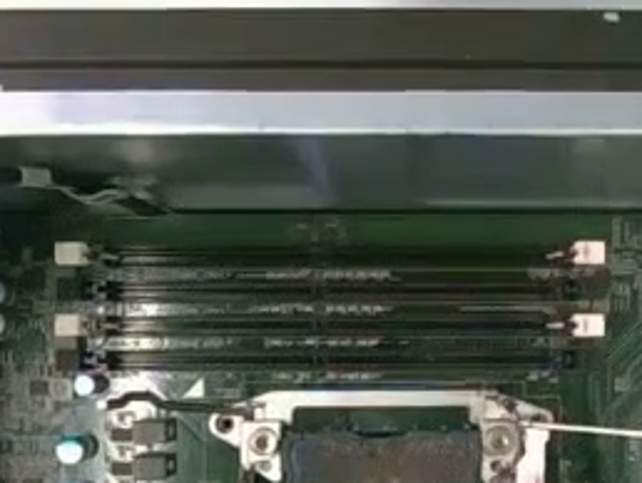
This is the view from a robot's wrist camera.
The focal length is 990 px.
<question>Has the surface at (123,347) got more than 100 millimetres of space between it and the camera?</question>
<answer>yes</answer>
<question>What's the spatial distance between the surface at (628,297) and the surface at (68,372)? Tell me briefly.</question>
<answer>Just about 167 millimetres.</answer>
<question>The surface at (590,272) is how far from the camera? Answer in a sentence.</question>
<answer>I'd estimate 282 millimetres.</answer>
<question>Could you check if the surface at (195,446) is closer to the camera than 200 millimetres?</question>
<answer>no</answer>
